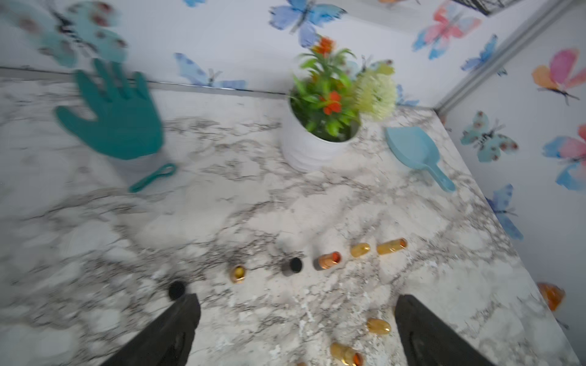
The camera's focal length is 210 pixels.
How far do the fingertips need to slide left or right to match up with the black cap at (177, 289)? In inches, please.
Left 5.9 inches
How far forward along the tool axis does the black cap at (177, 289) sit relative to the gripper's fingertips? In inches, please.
~4.5 inches
